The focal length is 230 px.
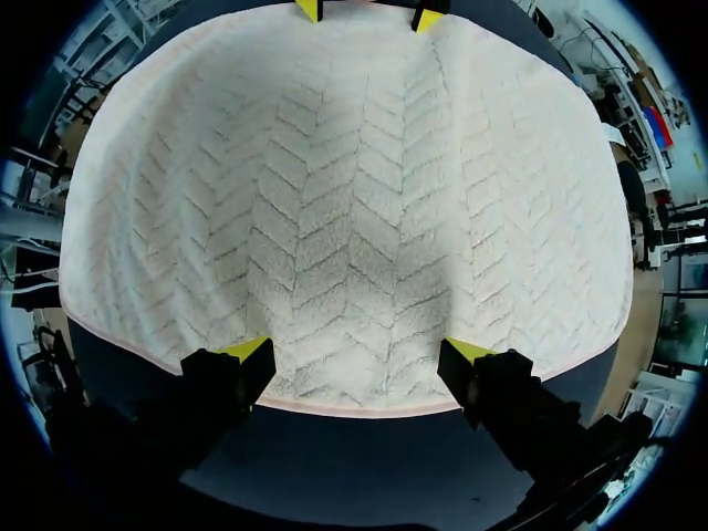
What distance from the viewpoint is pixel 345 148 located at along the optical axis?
120mm

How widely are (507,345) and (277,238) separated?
147 mm

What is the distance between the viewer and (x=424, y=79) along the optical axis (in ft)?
0.412

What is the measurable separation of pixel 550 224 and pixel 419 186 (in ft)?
0.341

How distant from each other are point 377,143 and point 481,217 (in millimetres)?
73

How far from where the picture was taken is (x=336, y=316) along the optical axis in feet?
0.370

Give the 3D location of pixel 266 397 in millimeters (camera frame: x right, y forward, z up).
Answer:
(-53, 109, -76)

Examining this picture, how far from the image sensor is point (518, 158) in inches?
4.92

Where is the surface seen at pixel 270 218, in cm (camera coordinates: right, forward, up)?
(-4.7, 11.7, 2.4)

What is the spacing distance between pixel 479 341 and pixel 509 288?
0.036 m

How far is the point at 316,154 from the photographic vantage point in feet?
0.393

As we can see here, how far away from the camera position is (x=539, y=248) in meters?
0.121

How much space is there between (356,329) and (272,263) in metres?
0.054

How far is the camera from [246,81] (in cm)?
12.4

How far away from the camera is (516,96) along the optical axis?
0.429 feet

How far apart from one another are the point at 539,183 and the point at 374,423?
19.4cm

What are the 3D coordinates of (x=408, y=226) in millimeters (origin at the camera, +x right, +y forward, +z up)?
(25, 117, 19)

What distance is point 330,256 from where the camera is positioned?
0.377 ft
